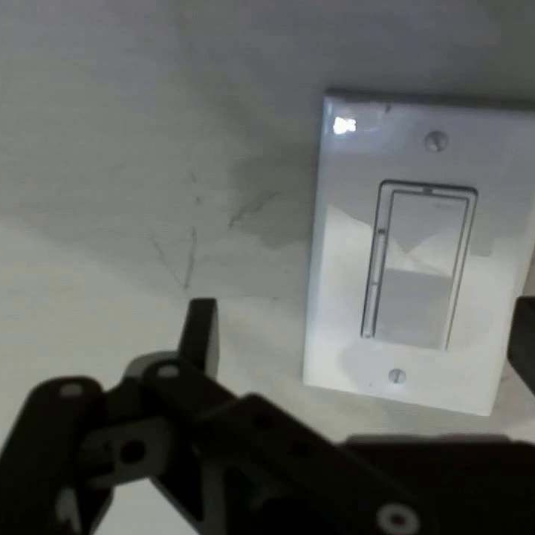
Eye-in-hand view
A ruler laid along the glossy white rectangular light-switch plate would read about 5 inches.
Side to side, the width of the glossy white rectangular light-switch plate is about 3 inches.
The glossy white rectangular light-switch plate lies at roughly 7 inches from the camera.
